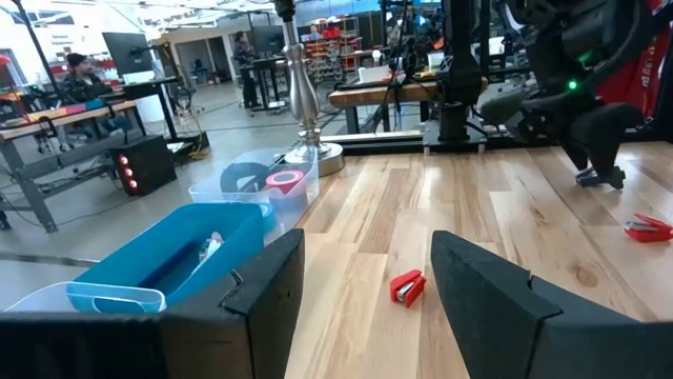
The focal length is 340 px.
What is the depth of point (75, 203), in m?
3.45
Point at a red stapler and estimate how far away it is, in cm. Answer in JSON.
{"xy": [407, 284], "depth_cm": 35.0}
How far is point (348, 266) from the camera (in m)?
0.41
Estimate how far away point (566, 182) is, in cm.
53.1
